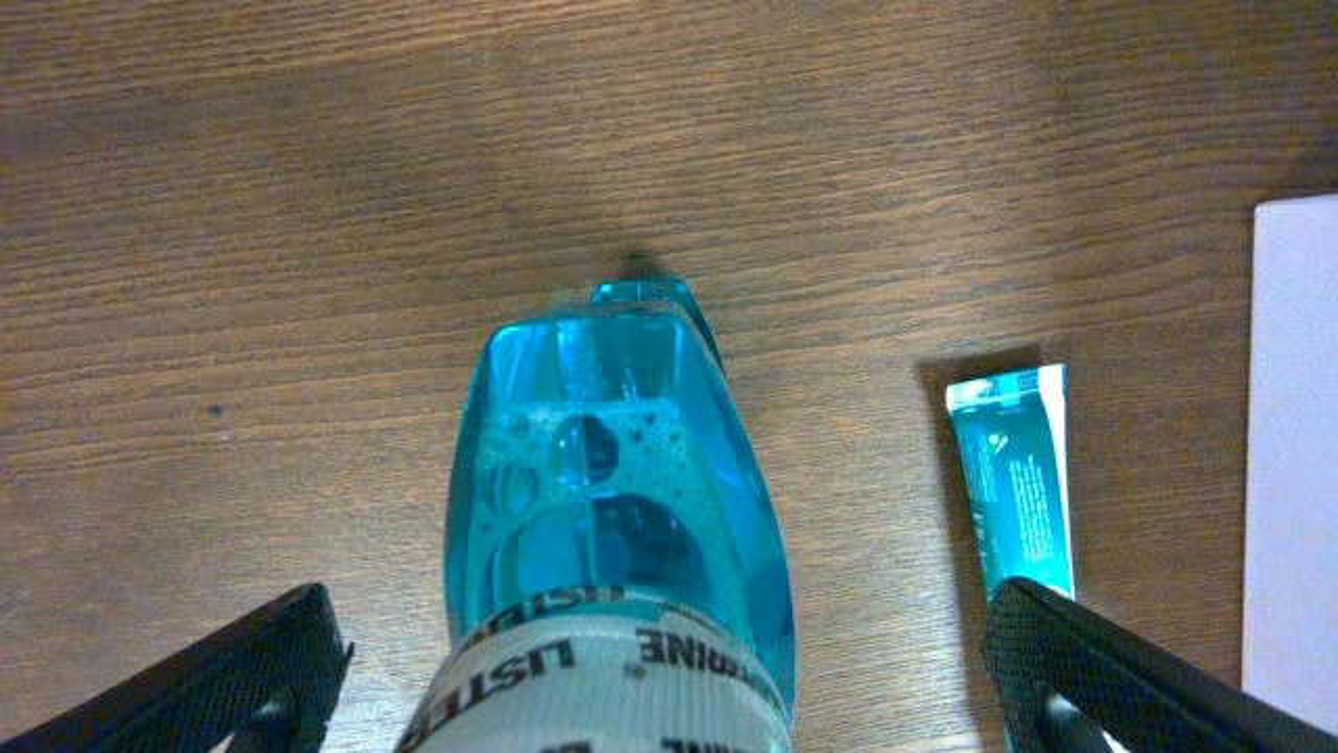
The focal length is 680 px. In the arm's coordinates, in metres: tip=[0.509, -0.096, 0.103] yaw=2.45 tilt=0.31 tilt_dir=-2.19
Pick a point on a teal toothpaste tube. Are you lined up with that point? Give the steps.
Teal toothpaste tube: at (1006, 408)
Going straight down, the gripper lands at: (676, 438)
Gap right in the picture ≈ 0.094 m
Gap up in the picture ≈ 0.013 m
Picture right, in the arm's axes = (cos(yaw), sin(yaw)) = (cos(2.45), sin(2.45)) = (-0.770, 0.638)
Picture up, in the arm's axes = (-sin(yaw), cos(yaw)) = (-0.638, -0.770)
Move = gap right * picture right + gap up * picture up = 0.094 * (-0.770, 0.638) + 0.013 * (-0.638, -0.770) = (-0.081, 0.050) m
New position = tip + move = (0.509, -0.096) + (-0.081, 0.050) = (0.428, -0.046) m
Length of the move = sqrt((-0.081)^2 + 0.050^2) = 0.095 m
Lined up (within 0.02 m)? 0.095 >= 0.02, so no
